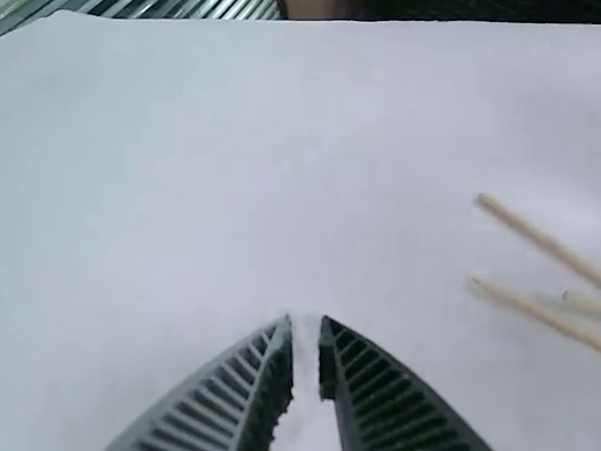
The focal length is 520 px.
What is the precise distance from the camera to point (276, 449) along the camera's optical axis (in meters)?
0.20

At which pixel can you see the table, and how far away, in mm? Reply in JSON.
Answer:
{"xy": [161, 160], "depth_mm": 344}

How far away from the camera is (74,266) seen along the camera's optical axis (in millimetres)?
287

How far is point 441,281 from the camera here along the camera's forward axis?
243 mm

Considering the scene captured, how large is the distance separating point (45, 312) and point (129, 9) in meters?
0.56

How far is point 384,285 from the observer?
0.809ft

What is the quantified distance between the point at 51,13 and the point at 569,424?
64.5cm

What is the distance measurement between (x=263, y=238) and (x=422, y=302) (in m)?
0.09

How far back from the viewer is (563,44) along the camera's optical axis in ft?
1.22

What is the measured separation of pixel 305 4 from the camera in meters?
1.10

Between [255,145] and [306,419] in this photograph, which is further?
[255,145]

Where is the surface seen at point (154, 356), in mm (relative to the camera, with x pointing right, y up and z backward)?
(-66, -59, -239)

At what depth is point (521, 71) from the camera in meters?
0.35

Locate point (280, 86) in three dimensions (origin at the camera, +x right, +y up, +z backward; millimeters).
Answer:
(-14, 102, -387)

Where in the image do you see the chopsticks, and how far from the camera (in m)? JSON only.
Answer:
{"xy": [566, 253], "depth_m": 0.243}

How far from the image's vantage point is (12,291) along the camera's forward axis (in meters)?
0.28

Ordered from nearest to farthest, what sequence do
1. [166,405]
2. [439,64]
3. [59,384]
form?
[166,405]
[59,384]
[439,64]

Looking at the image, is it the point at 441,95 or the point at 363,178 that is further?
the point at 441,95

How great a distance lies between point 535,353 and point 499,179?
0.11m
